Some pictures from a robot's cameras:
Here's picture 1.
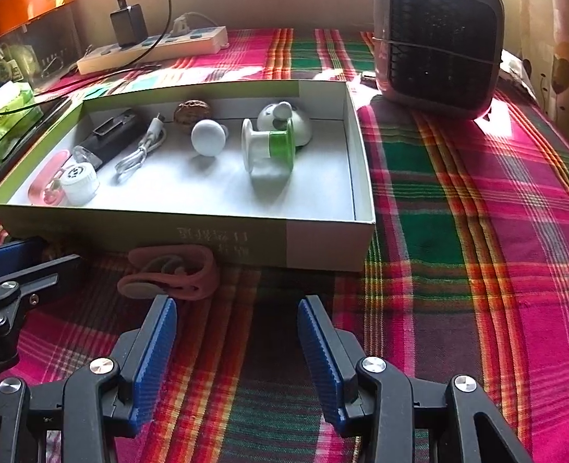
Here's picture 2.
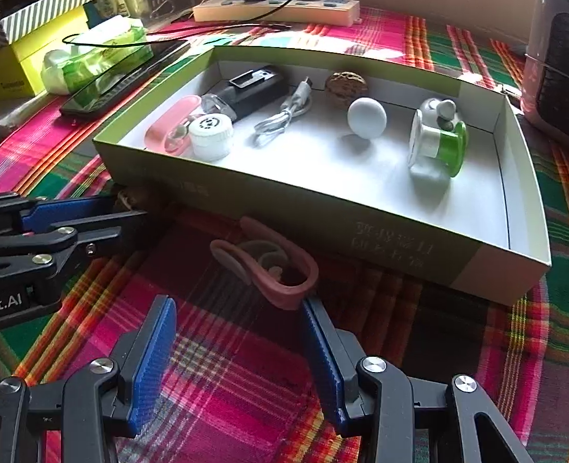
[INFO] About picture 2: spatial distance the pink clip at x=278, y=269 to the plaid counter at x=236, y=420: 2.5 inches
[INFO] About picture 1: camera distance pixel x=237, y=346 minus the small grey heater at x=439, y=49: -2.9 inches
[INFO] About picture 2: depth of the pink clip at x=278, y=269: 5.1 inches
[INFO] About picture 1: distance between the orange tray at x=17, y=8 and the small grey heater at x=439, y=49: 24.0 inches
